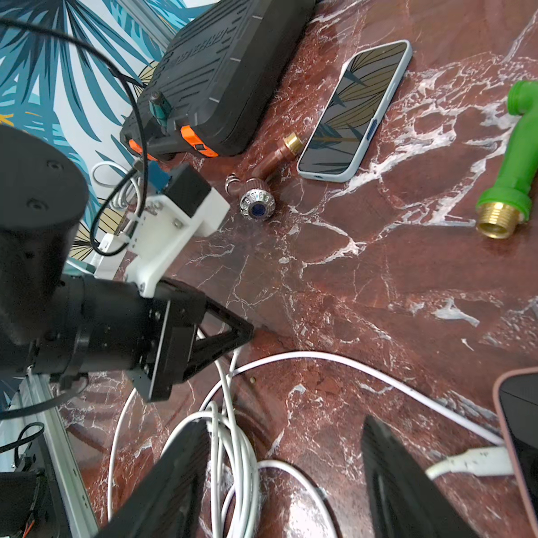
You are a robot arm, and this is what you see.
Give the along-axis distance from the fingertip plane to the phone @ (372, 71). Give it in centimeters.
Approx. 30.3 cm.
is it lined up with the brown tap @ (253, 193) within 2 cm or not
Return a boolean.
false
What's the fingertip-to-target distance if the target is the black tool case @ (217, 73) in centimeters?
42.6 cm in a straight line.
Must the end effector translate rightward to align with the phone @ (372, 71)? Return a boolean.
true
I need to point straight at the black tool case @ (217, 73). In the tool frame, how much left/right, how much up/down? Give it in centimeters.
Move the gripper 9.1 cm left and 12.0 cm up.
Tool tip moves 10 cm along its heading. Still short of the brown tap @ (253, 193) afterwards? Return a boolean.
true
